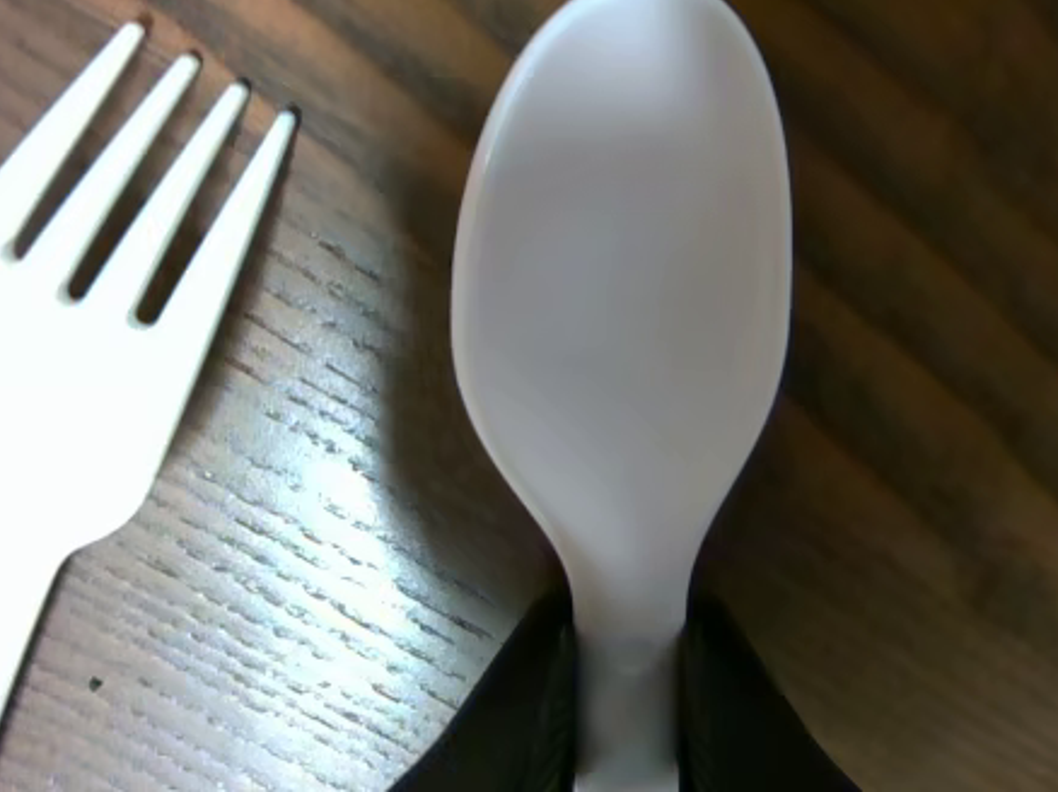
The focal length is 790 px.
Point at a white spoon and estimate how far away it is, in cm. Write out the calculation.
Position in the image: (617, 286)
Edges: (460, 381), (779, 381)
Apparent size = 779 − 460 = 319 px
Actual size ≈ 3.3 cm
Distance from the camera = focal length × actual size / apparent size = 790 × 3.3 / 319 = 8.2 cm
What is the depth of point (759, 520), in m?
0.09
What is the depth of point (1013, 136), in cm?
8.0
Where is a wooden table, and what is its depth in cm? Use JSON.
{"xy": [1047, 358], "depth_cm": 8.8}
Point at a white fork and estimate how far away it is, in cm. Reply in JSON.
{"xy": [56, 380], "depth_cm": 8.2}
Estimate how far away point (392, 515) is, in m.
0.09
